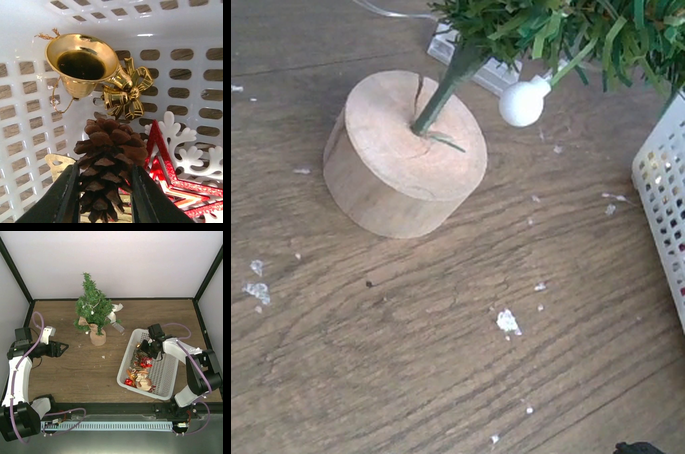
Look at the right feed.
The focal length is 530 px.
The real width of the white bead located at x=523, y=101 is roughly 1.5 centimeters.
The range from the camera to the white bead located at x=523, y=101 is 18.2 centimeters.
